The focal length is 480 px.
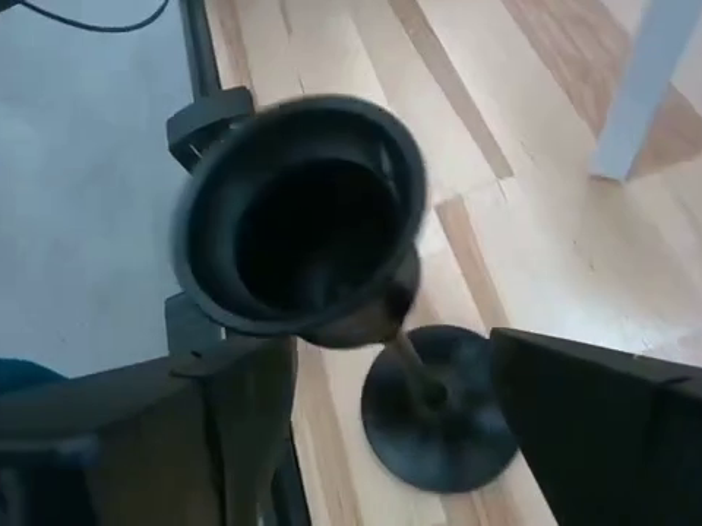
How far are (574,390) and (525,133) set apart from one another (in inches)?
7.78

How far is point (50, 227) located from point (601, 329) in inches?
70.56

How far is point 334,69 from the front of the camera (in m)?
0.31

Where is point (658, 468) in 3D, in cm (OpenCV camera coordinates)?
(4.3, 2.8, 6.5)

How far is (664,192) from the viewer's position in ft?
0.71

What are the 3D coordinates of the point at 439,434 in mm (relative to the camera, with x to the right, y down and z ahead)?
(37, 71, 196)

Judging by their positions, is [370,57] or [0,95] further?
[0,95]

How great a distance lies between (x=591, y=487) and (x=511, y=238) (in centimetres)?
16.1

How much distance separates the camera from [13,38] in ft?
7.08

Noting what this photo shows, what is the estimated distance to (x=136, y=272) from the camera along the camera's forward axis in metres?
1.41

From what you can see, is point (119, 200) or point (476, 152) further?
point (119, 200)

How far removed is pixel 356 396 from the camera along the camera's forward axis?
0.710 feet

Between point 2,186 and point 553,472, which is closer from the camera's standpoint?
point 553,472

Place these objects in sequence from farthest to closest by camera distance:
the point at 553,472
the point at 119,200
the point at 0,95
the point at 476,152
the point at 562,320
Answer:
the point at 0,95
the point at 119,200
the point at 476,152
the point at 562,320
the point at 553,472

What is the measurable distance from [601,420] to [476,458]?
0.416 feet

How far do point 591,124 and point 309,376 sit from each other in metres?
0.19

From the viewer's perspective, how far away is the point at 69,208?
1.60 m

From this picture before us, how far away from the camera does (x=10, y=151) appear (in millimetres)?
1816

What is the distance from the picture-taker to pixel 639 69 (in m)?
0.17

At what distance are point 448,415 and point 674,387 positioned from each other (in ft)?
0.47

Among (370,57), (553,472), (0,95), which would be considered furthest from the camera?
(0,95)

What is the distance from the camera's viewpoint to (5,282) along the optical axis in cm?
154.2

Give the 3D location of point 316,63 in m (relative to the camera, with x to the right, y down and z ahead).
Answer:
(-0.023, -0.132, 0.313)
